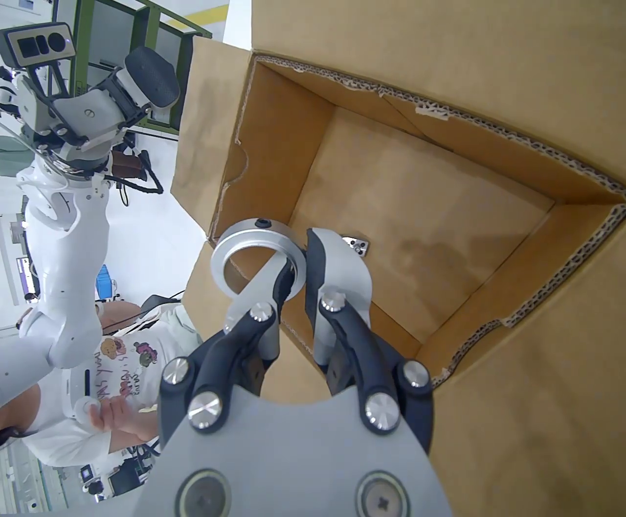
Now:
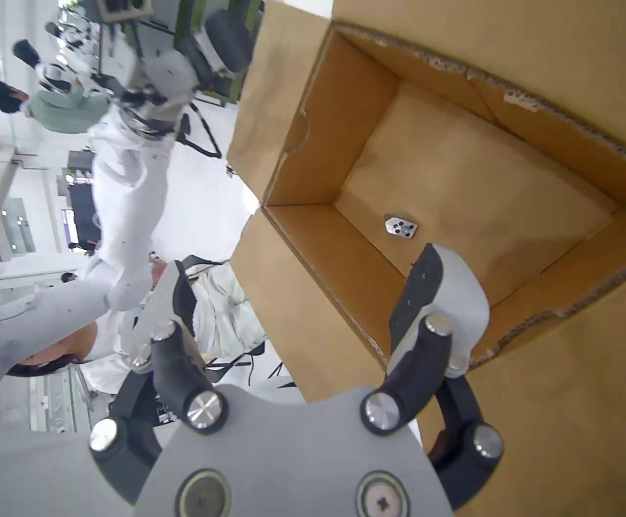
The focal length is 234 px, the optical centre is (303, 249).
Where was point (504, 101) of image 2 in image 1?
[417, 114]
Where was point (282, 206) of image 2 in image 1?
hidden
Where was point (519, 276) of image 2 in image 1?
[471, 282]
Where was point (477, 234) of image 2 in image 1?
[425, 244]
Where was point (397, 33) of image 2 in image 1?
[309, 58]
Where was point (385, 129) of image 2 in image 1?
[327, 152]
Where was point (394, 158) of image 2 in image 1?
[339, 179]
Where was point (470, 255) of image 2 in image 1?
[422, 266]
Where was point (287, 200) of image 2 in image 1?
hidden
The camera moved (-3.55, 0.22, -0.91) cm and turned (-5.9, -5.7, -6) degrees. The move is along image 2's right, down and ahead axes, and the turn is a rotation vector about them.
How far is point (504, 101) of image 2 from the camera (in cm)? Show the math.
Match in image 1: (417, 114)
Lens distortion: too large to triangulate
Depth by eye ~ 15.1 cm
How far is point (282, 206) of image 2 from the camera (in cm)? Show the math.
Match in image 1: hidden, so can't triangulate
Depth by eye ~ 37.2 cm
